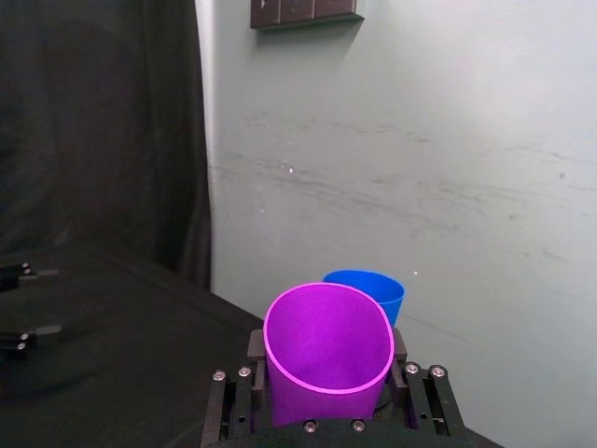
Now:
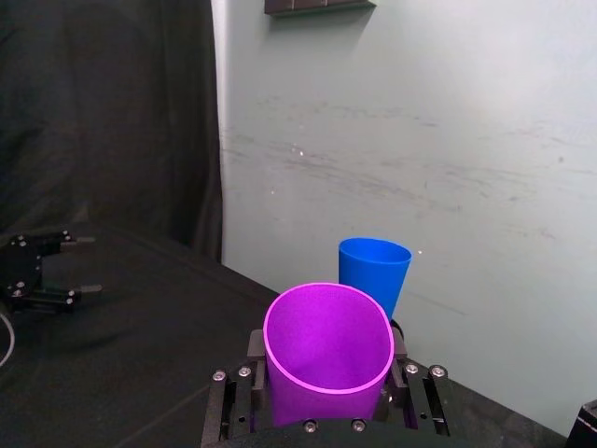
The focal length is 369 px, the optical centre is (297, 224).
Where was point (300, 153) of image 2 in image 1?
[290, 170]
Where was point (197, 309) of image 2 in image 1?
[177, 342]
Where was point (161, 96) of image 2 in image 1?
[145, 113]
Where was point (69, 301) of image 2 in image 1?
[21, 346]
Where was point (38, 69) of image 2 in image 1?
[13, 87]
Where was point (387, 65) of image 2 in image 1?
[377, 79]
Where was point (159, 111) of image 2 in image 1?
[144, 128]
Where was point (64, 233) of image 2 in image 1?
[24, 266]
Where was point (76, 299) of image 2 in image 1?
[30, 343]
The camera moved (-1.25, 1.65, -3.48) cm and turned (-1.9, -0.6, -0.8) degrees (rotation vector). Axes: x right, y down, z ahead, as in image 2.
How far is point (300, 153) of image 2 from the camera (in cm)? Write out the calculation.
Same point in image 1: (290, 170)
Lens distortion: small
Without the rotation = (290, 170) rotated by (1.9, 0.6, 0.8) degrees = (295, 157)
Parallax in x = 295 - 300 = -5 px, too small to triangulate
Depth ≈ 86.9 cm
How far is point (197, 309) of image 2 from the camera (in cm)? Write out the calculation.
Same point in image 1: (177, 342)
Lens distortion: small
Without the rotation = (177, 342) rotated by (1.9, 0.6, 0.8) degrees = (181, 327)
Parallax in y = 327 - 309 = 18 px
Pixels from centre = 327 - 224 = 103 px
Depth = (focal length × move down - pixels from centre × move ahead) / parallax = (369 × 1.65 - 103 × (-3.48)) / 18 = (608.85 - (-358.44)) / 18 = 967.29 / 18 = 53.7 cm
